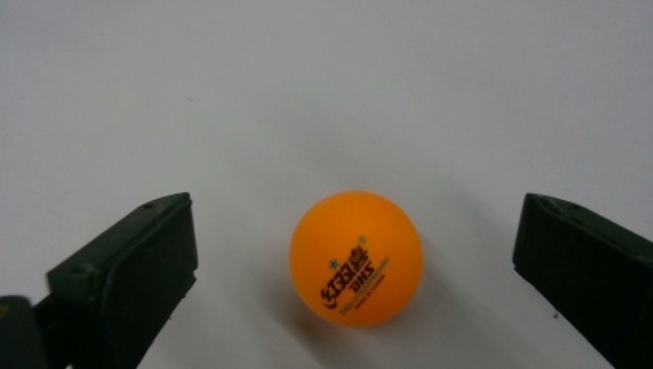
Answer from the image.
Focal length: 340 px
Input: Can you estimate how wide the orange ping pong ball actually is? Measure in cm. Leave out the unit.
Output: 3.6
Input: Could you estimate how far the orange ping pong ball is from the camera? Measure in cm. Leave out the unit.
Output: 8.2
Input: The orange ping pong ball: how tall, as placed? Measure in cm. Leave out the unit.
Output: 3.9
